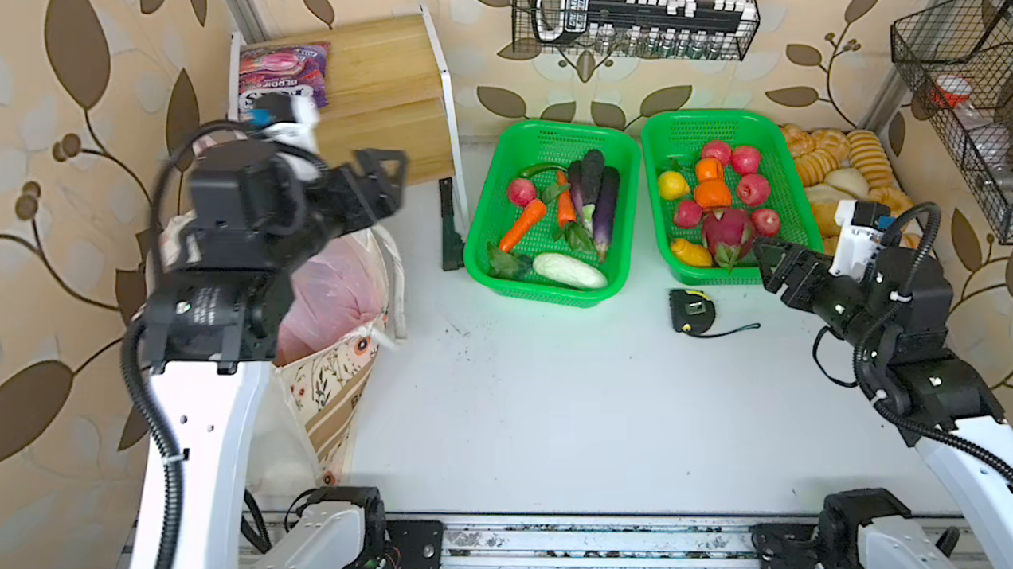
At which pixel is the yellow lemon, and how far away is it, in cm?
(672, 186), 109.0 cm
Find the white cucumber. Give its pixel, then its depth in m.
(558, 266), 0.979 m
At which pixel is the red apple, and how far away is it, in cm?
(754, 190), 107.1 cm
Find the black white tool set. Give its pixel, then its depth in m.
(563, 7), 0.849 m
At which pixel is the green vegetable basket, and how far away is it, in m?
(509, 149), 1.129 m
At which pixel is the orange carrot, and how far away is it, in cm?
(535, 211), 106.5 cm
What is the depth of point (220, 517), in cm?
38.9
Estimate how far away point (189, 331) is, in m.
0.402
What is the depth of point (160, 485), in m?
0.374
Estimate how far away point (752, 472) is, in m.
0.812
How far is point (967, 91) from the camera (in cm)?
82.3
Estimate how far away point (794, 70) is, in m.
1.125
